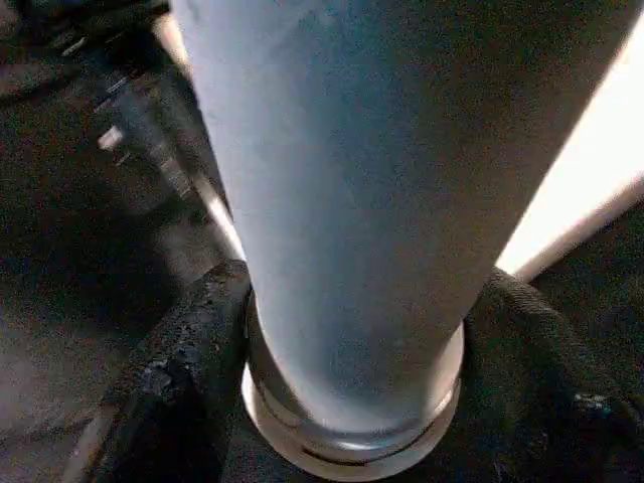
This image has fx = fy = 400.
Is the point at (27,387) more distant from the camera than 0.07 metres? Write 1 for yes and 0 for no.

1

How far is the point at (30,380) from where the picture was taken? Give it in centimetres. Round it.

The depth is 13 centimetres.

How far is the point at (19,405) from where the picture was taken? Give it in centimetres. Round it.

Roughly 13 centimetres.

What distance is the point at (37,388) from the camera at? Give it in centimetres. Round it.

The point at (37,388) sits about 13 centimetres away.

